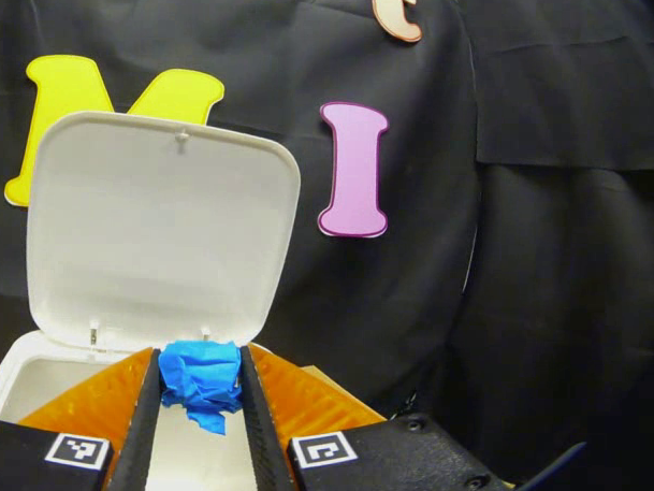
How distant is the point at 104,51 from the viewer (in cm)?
37.1

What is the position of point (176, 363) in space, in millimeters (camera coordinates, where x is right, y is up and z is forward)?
(-56, -56, 122)

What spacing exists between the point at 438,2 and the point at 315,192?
2.655 ft

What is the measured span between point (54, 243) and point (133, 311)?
7.4 centimetres

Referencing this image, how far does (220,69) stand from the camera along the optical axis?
49.8 cm

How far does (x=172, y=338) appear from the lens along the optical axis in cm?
21.8

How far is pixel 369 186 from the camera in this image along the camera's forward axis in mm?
668

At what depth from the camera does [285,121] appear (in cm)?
57.0

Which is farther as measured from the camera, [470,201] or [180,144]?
[470,201]

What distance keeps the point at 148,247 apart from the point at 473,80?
919mm

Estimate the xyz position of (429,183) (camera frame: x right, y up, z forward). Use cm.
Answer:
(25.1, 15.6, 79.1)

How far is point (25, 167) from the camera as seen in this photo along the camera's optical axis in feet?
1.100

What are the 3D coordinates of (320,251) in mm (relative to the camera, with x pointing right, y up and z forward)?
(-11, -14, 642)

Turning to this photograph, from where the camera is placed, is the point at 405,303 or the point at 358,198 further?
the point at 405,303

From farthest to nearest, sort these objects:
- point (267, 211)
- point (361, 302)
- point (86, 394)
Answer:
point (361, 302) → point (267, 211) → point (86, 394)

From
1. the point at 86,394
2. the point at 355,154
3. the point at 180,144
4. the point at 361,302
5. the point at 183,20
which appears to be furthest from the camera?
the point at 361,302

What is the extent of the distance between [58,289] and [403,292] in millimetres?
727

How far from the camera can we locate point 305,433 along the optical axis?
0.279 feet

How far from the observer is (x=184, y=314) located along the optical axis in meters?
0.216

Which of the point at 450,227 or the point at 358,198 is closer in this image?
the point at 358,198

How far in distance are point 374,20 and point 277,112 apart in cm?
41.8

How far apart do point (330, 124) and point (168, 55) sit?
32.5cm

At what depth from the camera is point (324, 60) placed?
23.96 inches
